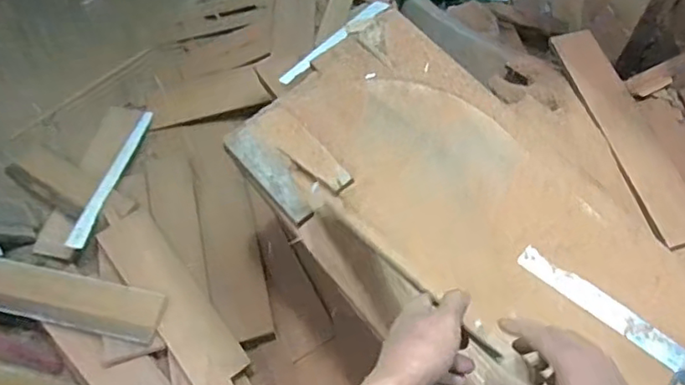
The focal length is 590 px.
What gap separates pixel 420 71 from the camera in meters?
1.072

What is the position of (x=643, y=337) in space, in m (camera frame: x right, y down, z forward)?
(0.433, 0.210, 0.815)

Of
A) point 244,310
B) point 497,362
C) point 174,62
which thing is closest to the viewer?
point 497,362

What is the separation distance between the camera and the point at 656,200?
0.990m

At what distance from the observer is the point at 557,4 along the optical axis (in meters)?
2.087

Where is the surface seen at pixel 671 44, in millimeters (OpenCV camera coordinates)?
(691, -310, 1141)

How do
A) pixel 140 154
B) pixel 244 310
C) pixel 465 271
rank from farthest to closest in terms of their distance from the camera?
pixel 140 154 > pixel 244 310 > pixel 465 271

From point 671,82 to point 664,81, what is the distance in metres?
0.013

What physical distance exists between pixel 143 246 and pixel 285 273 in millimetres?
335

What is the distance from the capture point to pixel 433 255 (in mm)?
937

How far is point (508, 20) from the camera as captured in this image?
177.0 centimetres

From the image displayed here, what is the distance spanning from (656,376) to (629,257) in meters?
0.168

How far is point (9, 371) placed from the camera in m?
1.388

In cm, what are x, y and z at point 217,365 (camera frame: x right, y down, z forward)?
(-27.2, 38.4, 142.0)

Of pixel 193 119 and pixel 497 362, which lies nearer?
pixel 497 362

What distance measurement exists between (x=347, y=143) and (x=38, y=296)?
0.888m

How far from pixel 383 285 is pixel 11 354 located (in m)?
0.954

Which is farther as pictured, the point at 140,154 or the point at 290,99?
the point at 140,154

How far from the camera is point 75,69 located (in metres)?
1.906

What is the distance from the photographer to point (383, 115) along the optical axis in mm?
1016

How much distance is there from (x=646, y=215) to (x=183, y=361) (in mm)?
1041

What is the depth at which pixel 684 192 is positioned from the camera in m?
0.984

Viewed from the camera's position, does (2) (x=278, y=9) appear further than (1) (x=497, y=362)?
Yes
